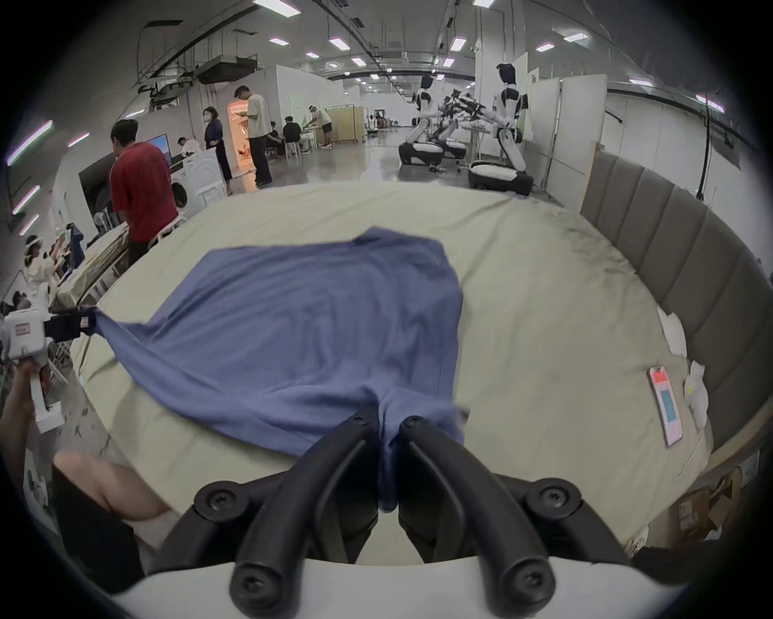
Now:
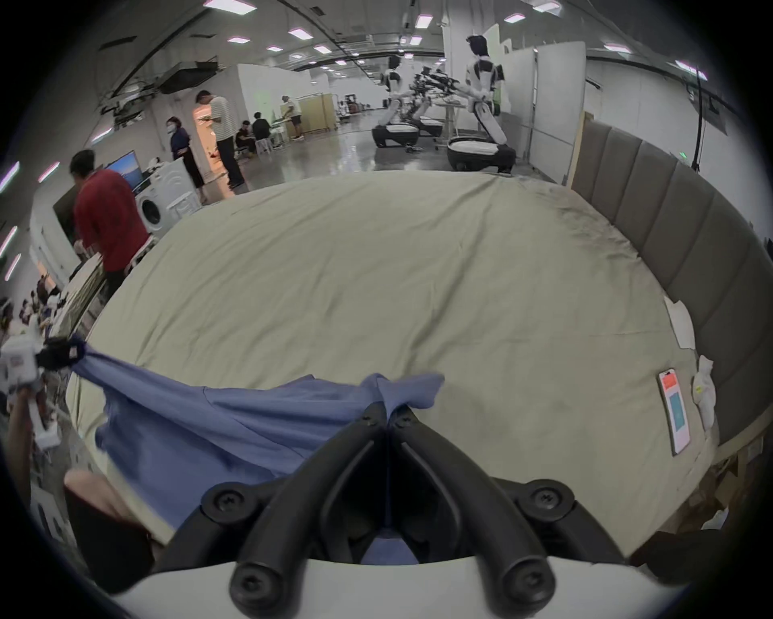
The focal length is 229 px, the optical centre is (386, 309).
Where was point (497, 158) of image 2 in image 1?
[515, 184]
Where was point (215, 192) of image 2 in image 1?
[240, 187]
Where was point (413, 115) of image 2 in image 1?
[439, 135]
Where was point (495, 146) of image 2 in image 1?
[514, 173]
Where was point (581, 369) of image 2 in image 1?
[576, 357]
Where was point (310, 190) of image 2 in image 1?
[339, 190]
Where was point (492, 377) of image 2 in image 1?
[494, 351]
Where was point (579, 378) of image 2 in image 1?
[575, 364]
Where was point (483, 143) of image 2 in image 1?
[503, 168]
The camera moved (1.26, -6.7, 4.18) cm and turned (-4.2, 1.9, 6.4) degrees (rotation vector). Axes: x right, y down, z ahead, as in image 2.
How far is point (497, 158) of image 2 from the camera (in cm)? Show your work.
Same point in image 1: (515, 184)
Lens distortion: too large to triangulate
Estimated depth ≈ 179.5 cm
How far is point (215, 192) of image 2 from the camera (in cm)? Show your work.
Same point in image 1: (240, 187)
Lens distortion: too large to triangulate
Estimated depth ≈ 296.1 cm
